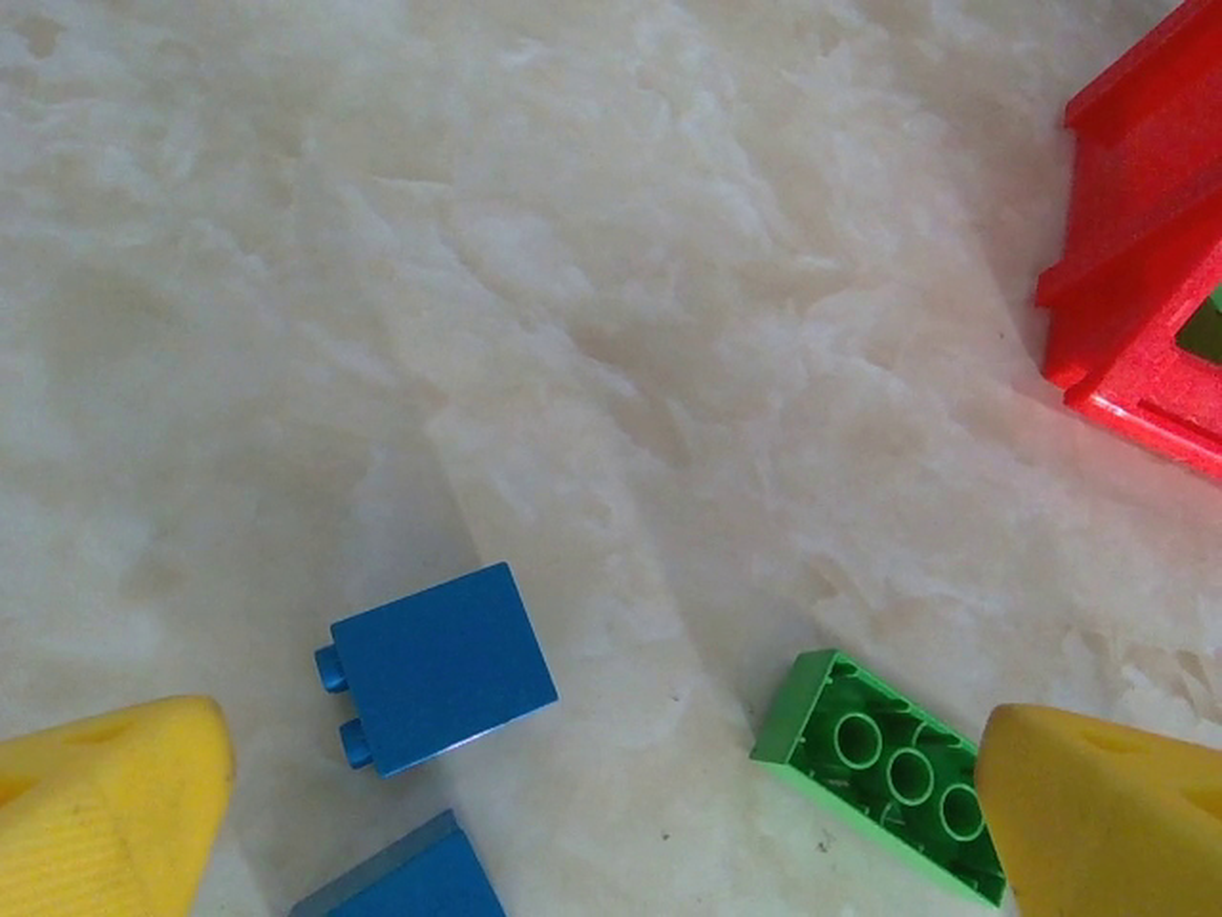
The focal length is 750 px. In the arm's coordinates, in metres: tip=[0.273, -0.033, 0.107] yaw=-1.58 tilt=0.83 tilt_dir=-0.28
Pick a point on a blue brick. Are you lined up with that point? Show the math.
Blue brick: pixel (443, 663)
Spot straight below the gripper: (512, 733)
Gap right in the picture ~ -0.014 m
Gap up in the picture ~ 0.013 m
Picture right, in the arm's axes = (cos(yaw), sin(yaw)) = (cos(-1.58), sin(-1.58)) = (-0.009, -1.000)
Picture up, in the arm's axes = (-sin(yaw), cos(yaw)) = (1.000, -0.009)
Move = gap right * picture right + gap up * picture up = -0.014 * (-0.009, -1.000) + 0.013 * (1.000, -0.009) = (0.013, 0.014) m
Goal = tip + move = (0.273, -0.033) + (0.013, 0.014) = (0.286, -0.019) m
Length of the move = sqrt(0.013**2 + 0.014**2) = 0.019 m
Lined up (within 0.02 m)? 0.019 < 0.02, so yes
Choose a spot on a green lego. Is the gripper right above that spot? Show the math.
Green lego: pixel (842, 736)
Spot straight below the gripper: (512, 733)
Gap right in the picture ~ 0.087 m
Gap up in the picture ~ -0.001 m
Picture right, in the arm's axes = (cos(yaw), sin(yaw)) = (cos(-1.58), sin(-1.58)) = (-0.009, -1.000)
Picture up, in the arm's axes = (-sin(yaw), cos(yaw)) = (1.000, -0.009)
Move = gap right * picture right + gap up * picture up = 0.087 * (-0.009, -1.000) + (-0.001) * (1.000, -0.009) = (-0.002, -0.087) m
Goal = tip + move = (0.273, -0.033) + (-0.002, -0.087) = (0.271, -0.120) m
Length of the move = sqrt((-0.002)**2 + (-0.087)**2) = 0.087 m
Lined up (within 0.02 m)? 0.087 >= 0.02, so no
